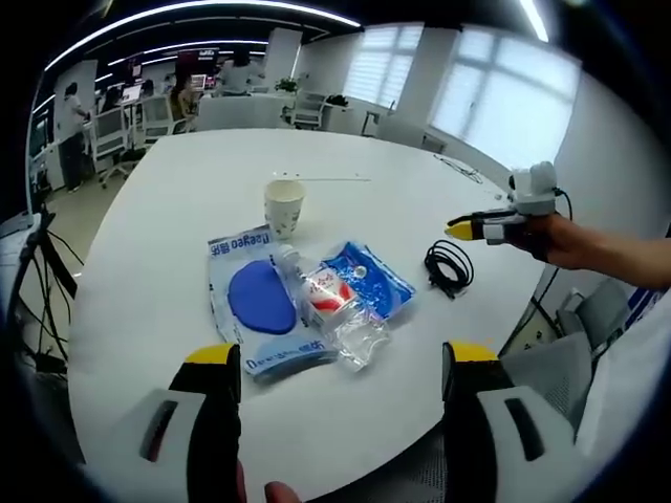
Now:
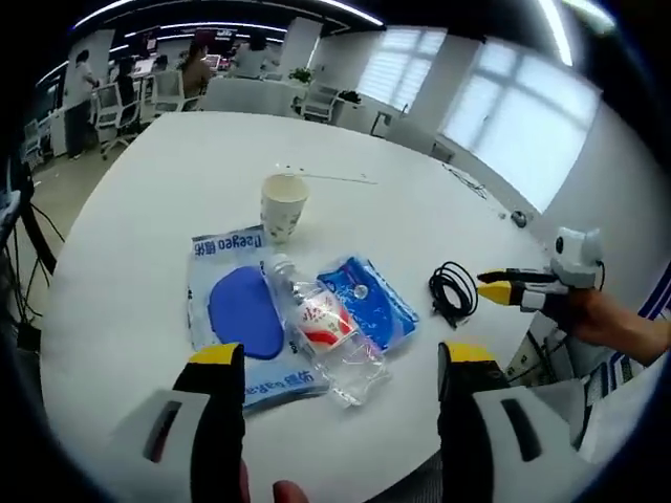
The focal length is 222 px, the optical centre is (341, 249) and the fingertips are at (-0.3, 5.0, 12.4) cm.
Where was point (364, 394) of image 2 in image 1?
[369, 355]
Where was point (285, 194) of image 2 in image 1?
[285, 195]
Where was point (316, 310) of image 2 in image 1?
[320, 284]
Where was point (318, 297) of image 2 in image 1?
[320, 273]
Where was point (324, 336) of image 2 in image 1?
[330, 304]
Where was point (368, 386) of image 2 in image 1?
[372, 346]
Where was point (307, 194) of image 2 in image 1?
[304, 193]
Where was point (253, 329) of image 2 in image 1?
[268, 309]
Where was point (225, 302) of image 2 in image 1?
[243, 290]
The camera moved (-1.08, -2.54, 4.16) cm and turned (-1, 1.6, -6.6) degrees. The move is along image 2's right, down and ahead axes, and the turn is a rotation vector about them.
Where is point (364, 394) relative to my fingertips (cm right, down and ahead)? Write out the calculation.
Same point in image 1: (369, 355)
Lens distortion: too large to triangulate
Estimated depth ≈ 18.3 cm
Right of the camera ≈ 2.2 cm
Down from the camera ≈ 14.2 cm
Offset = (right, down, depth) - fingertips = (2.2, 14.2, 18.3) - (-0.3, 5.0, 12.4) = (2.5, 9.2, 5.9) cm
Between the fingers? no
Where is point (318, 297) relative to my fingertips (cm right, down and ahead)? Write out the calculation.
Same point in image 1: (320, 273)
Lens distortion: small
Without the rotation = (320, 273) rotated by (1, -1.6, 6.6) degrees = (311, 266)
Shift in y = 266 - 297 = -31 px
Pixels from centre = 266 - 249 = 17 px
Depth = (focal length × move down - pixels from centre × move ahead) / shift = (222 × (-2.54) - 17 × 4.16) / (-31) = (-563.88 - 70.72) / (-31) = -634.6 / (-31) = 20.5 cm
Right of the camera = (x - centre x) × depth / focal length = (318 - 341) × 20.5 / 222 = -2.1 cm
Down from the camera = (y - centre y) × depth / focal length = (297 - 249) × 20.5 / 222 = 4.4 cm
Offset = (right, down, depth) - fingertips = (-2.1, 4.4, 20.5) - (-0.3, 5.0, 12.4) = (-1.8, -0.6, 8.1) cm
Between the fingers? no
